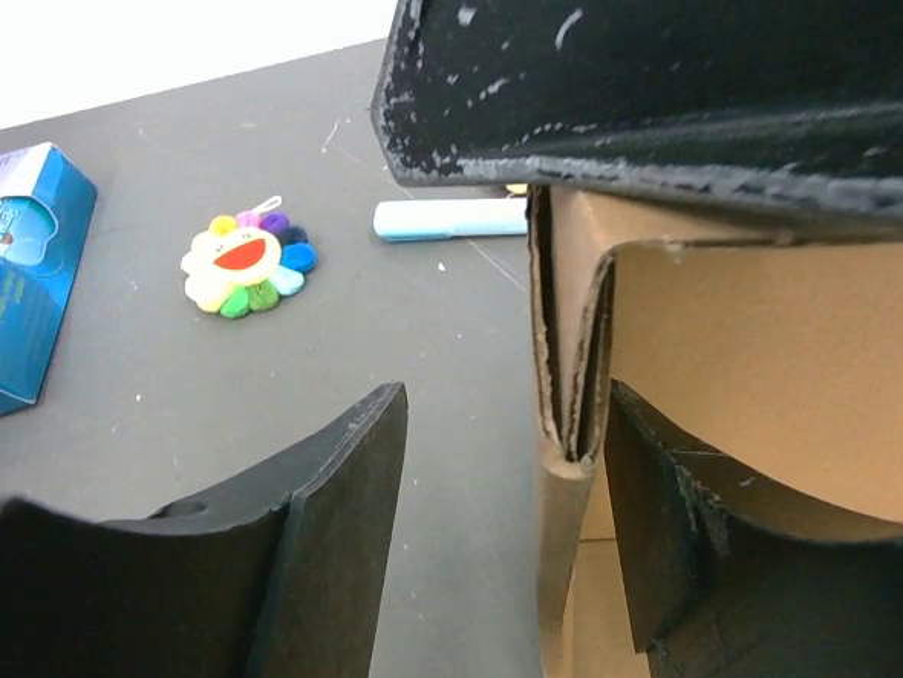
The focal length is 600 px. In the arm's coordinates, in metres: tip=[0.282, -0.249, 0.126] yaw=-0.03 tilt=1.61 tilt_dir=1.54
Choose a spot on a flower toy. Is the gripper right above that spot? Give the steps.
Flower toy: pixel (253, 257)
Going straight down, the gripper lands at: (519, 563)
Gap right in the image: about -0.145 m
Gap up in the image: about 0.160 m
Image right, in the arm's axes = (cos(yaw), sin(yaw)) = (cos(-0.03), sin(-0.03)) = (1.000, -0.030)
Image up, in the arm's axes = (-sin(yaw), cos(yaw)) = (0.030, 1.000)
Move = gap right * image right + gap up * image up = -0.145 * (1.000, -0.030) + 0.160 * (0.030, 1.000) = (-0.140, 0.164) m
Goal = tip + move = (0.282, -0.249) + (-0.140, 0.164) = (0.142, -0.085) m
Distance to move = sqrt((-0.140)^2 + 0.164^2) = 0.216 m
Lined up (within 0.02 m)? 0.216 >= 0.02, so no
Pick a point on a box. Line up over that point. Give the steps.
Box: pixel (46, 195)
Going straight down, the gripper lands at: (519, 563)
Gap right in the image: about -0.282 m
Gap up in the image: about 0.207 m
Image right, in the arm's axes = (cos(yaw), sin(yaw)) = (cos(-0.03), sin(-0.03)) = (1.000, -0.030)
Image up, in the arm's axes = (-sin(yaw), cos(yaw)) = (0.030, 1.000)
Move = gap right * image right + gap up * image up = -0.282 * (1.000, -0.030) + 0.207 * (0.030, 1.000) = (-0.276, 0.215) m
Goal = tip + move = (0.282, -0.249) + (-0.276, 0.215) = (0.006, -0.034) m
Distance to move = sqrt((-0.276)^2 + 0.215^2) = 0.350 m
Lined up before the move (within 0.02 m)? 0.350 >= 0.02, so no
